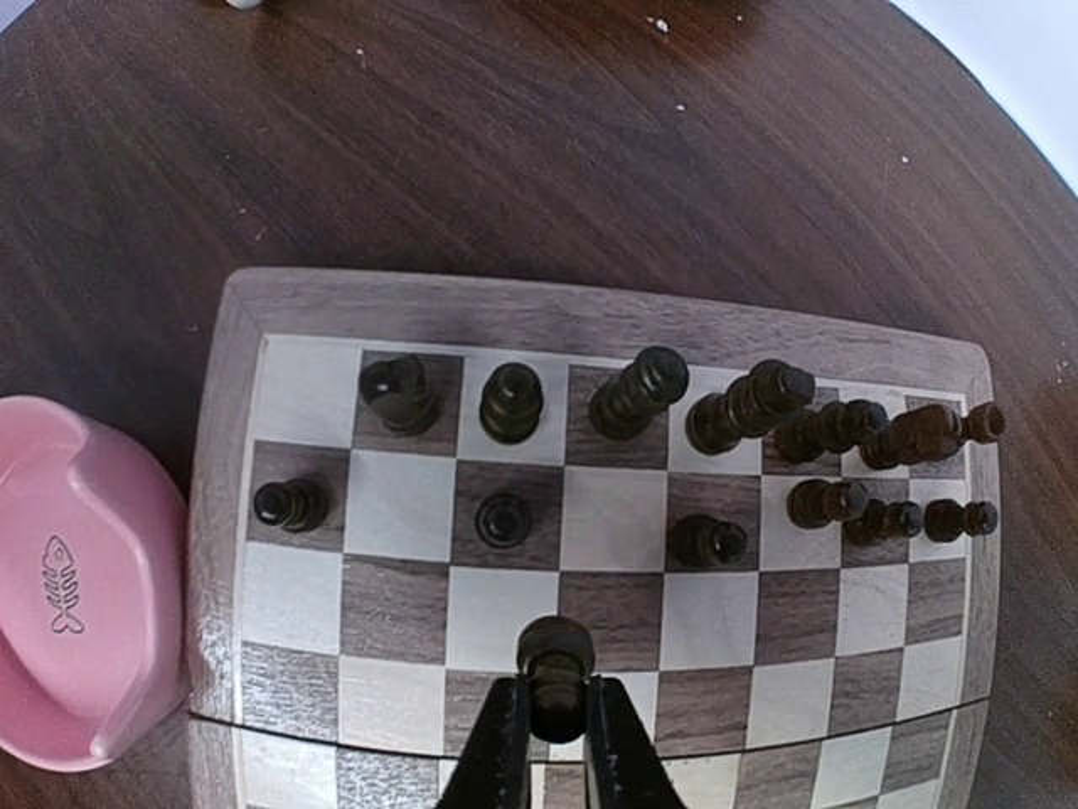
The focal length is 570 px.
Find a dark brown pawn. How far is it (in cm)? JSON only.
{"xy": [704, 540], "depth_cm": 14.0}
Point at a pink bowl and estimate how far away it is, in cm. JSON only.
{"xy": [98, 538], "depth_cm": 15.5}
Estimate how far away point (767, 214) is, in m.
0.214
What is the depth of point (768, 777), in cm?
14.7
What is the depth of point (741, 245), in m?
0.210
